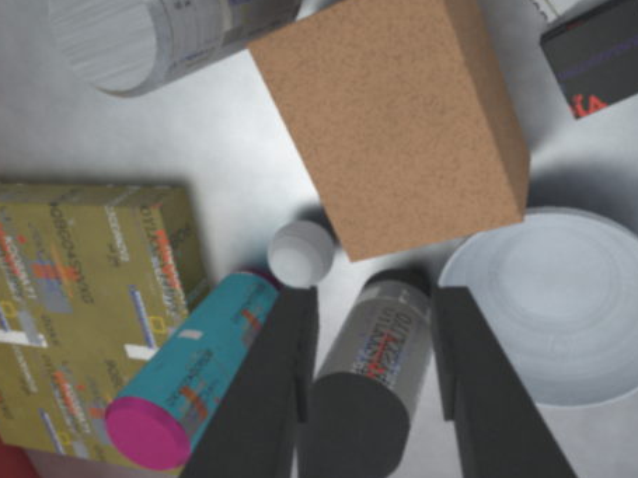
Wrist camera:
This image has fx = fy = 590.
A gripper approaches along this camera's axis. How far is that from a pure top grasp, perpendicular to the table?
37°
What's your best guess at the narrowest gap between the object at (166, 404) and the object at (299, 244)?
31 millimeters
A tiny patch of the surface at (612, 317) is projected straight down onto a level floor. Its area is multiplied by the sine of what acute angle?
54°
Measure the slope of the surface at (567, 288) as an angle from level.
0°
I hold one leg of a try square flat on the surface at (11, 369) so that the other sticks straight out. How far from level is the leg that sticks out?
90°
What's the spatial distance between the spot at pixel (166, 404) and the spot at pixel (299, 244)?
113 millimeters
